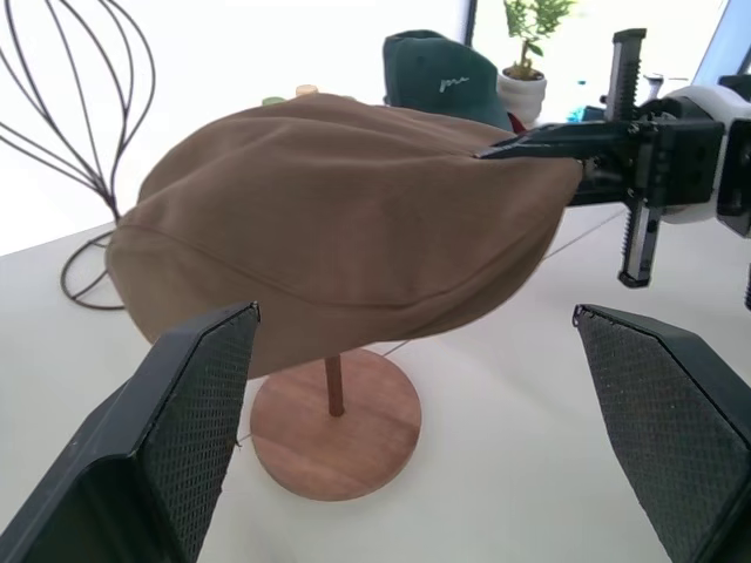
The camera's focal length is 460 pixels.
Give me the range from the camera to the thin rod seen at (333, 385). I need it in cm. 36.2 cm.
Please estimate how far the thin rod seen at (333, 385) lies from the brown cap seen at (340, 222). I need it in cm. 20.3 cm.
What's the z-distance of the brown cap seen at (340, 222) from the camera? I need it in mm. 189 mm.
